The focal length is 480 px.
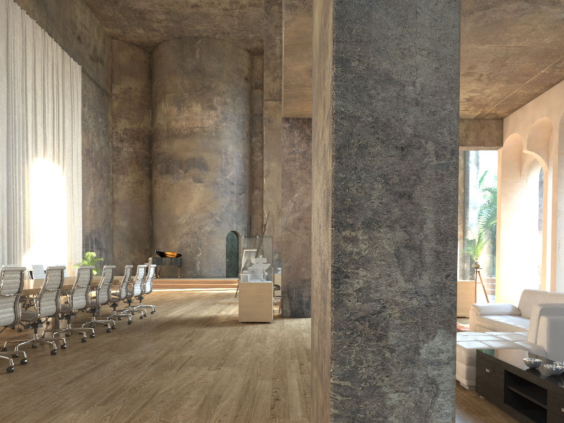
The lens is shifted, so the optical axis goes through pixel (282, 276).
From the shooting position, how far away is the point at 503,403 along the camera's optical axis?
11.4 ft

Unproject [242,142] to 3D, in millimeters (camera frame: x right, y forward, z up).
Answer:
(-1932, 23743, 6601)

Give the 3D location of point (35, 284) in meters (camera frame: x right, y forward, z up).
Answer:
(-3.40, 6.68, -0.10)

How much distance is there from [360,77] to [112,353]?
15.9ft

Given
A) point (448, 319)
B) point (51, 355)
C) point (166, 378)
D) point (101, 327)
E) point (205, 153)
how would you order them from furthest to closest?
1. point (205, 153)
2. point (101, 327)
3. point (51, 355)
4. point (166, 378)
5. point (448, 319)

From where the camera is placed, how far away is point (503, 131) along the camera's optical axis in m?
9.31

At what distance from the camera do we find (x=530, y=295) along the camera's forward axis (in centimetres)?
643

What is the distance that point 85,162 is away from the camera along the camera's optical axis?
64.7 ft

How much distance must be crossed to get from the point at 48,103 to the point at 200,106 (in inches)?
309

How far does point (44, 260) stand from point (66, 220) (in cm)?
203

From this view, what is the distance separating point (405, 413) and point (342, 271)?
21.8 inches

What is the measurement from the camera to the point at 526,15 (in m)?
5.42

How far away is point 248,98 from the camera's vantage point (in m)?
24.1

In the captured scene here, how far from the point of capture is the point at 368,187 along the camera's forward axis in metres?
1.70

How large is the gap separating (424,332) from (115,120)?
24010 millimetres

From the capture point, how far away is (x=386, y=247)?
5.59 feet

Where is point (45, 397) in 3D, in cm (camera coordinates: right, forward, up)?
(-187, 383, -95)

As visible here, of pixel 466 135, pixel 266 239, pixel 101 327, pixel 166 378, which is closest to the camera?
pixel 166 378

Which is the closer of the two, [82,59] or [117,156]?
[82,59]

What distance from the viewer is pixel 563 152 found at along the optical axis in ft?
24.5

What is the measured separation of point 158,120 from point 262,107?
17.1ft

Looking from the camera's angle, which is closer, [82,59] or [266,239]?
[82,59]

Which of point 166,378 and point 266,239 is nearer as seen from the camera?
point 166,378
